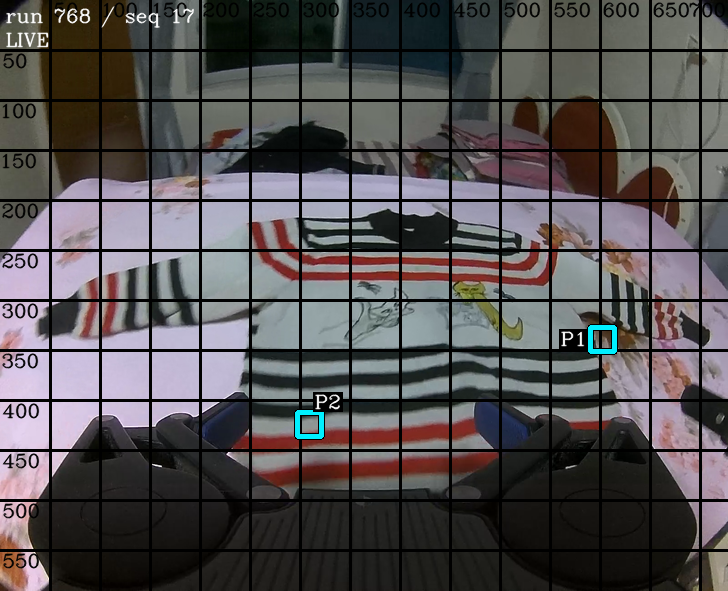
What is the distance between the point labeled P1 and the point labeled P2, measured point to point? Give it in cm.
roughly 42.0 centimetres
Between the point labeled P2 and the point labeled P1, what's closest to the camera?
the point labeled P2
